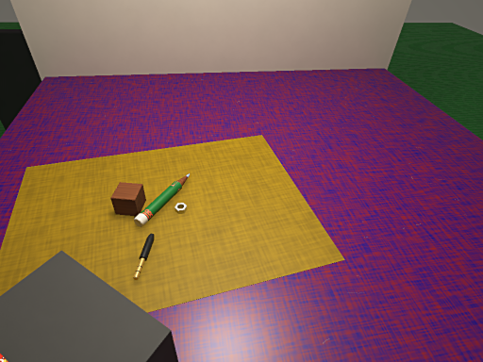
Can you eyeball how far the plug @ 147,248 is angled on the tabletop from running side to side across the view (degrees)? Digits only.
86

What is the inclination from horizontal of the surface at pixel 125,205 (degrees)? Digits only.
90

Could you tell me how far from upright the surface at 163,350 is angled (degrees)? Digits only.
0

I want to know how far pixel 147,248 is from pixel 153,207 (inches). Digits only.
3

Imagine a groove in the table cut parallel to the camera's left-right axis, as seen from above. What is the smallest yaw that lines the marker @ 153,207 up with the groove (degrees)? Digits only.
62

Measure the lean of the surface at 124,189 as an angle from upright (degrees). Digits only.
90

